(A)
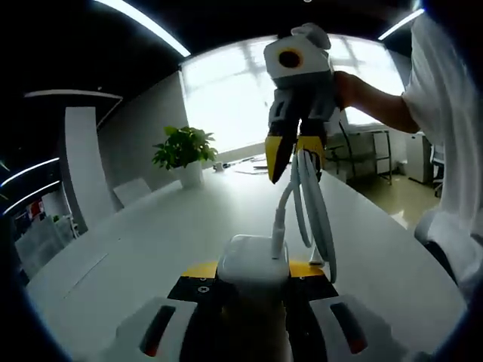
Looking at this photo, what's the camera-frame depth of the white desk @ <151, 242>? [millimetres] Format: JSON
{"answer_mm": 291}
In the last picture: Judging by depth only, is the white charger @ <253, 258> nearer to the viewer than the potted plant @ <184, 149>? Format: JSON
{"answer": true}
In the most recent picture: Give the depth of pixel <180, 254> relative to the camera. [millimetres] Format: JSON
{"answer_mm": 229}
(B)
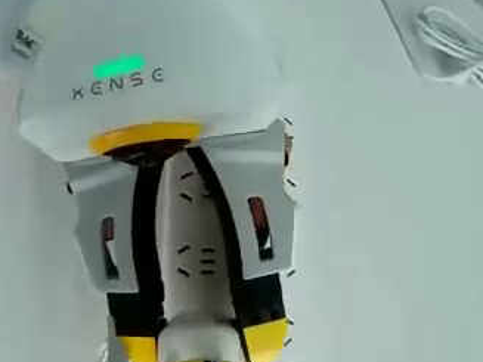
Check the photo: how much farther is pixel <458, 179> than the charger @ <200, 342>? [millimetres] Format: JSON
{"answer_mm": 166}
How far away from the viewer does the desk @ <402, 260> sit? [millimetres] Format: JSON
{"answer_mm": 246}
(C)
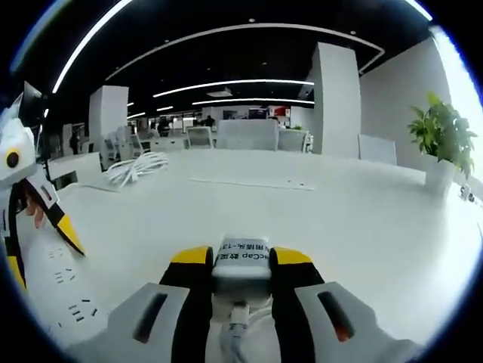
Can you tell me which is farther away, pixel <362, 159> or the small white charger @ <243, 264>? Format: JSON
{"answer": "pixel <362, 159>"}
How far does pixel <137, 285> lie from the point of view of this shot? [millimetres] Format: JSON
{"answer_mm": 93}
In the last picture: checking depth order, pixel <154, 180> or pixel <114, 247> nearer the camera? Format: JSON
{"answer": "pixel <114, 247>"}
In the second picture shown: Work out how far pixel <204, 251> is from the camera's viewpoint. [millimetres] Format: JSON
{"answer_mm": 176}
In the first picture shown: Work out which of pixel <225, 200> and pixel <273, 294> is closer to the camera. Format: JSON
{"answer": "pixel <273, 294>"}
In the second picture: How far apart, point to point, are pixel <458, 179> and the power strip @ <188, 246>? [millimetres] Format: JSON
{"answer_mm": 303}
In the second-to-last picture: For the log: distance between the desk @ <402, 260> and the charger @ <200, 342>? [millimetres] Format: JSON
{"answer_mm": 202}
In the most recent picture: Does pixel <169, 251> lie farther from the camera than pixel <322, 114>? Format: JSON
{"answer": false}
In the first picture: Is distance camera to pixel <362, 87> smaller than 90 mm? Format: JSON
{"answer": false}
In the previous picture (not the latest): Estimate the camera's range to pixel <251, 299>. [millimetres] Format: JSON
{"answer_mm": 132}
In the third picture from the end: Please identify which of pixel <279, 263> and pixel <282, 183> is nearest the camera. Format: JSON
{"answer": "pixel <279, 263>"}
